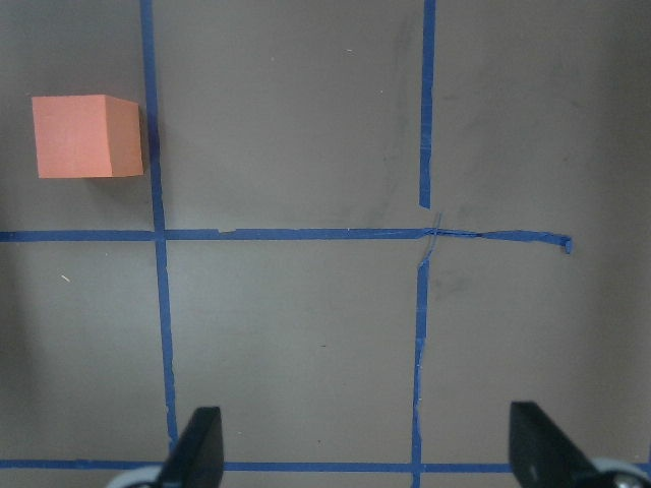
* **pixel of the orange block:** 86,135
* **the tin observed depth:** not in frame
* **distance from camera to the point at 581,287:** 446 millimeters
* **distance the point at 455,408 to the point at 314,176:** 268 millimeters
